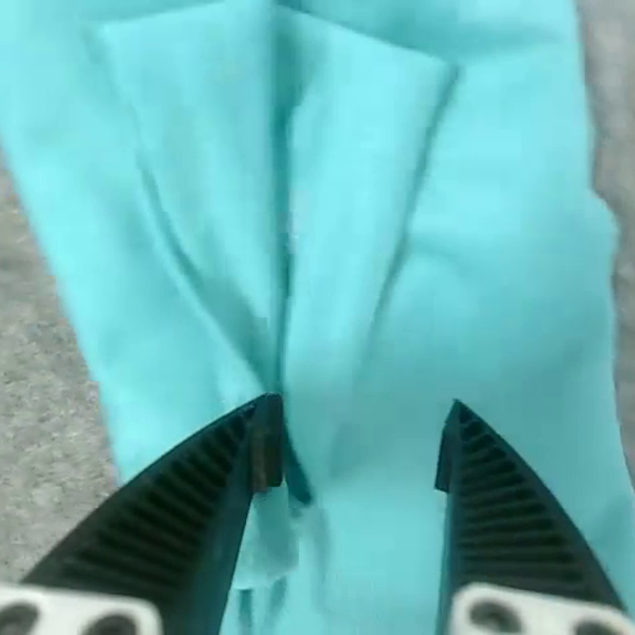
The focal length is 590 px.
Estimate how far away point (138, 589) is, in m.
0.080
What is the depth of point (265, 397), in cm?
12.8
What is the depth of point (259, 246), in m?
0.131
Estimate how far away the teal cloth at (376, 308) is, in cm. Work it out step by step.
Actual span ≈ 12.5 cm
Opposite edges: (80, 343), (609, 282)
Span in pixels = √((609 − 80)² + (343 − 282)²) = 533 px
Depth = focal length × actual span / span in pixels = 590 × 12.5 / 533 = 13.8 cm
